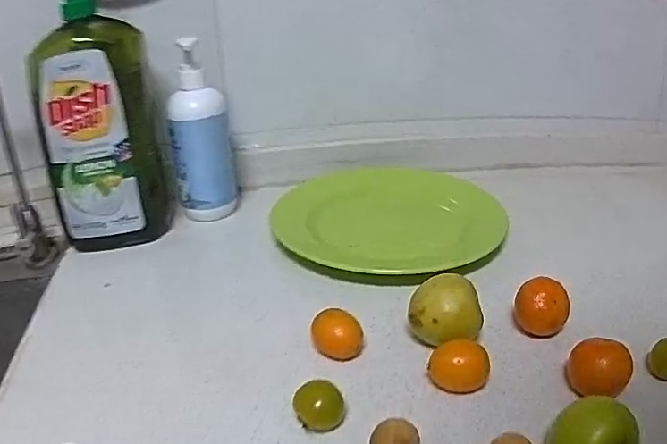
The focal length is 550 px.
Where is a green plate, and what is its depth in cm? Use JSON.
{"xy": [352, 220], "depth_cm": 53.0}
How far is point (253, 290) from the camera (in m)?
0.446
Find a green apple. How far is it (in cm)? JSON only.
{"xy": [595, 433], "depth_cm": 24.0}
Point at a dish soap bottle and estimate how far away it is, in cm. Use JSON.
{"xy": [84, 71], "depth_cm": 42.3}
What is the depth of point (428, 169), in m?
0.638
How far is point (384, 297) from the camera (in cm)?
42.3
